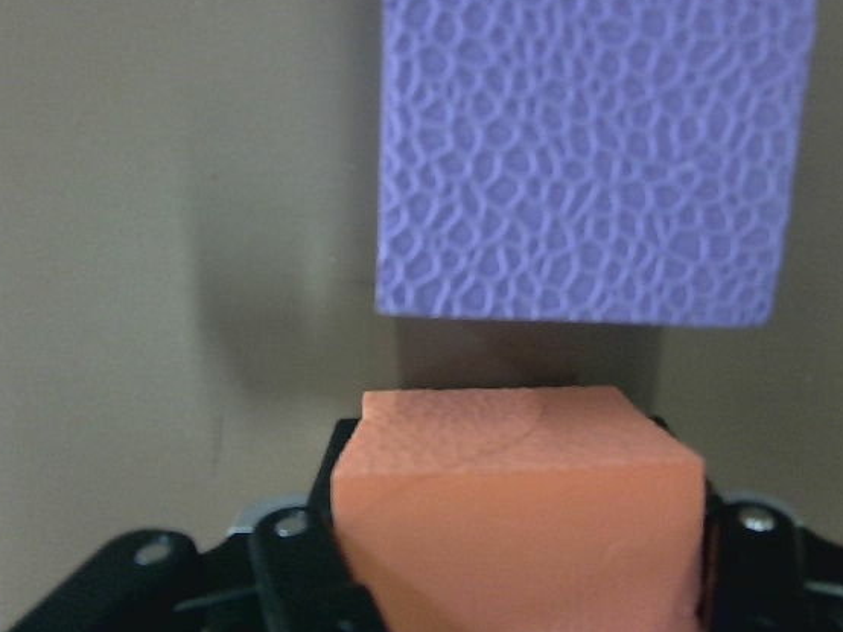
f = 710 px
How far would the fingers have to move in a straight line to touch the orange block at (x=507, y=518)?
4.6 cm.
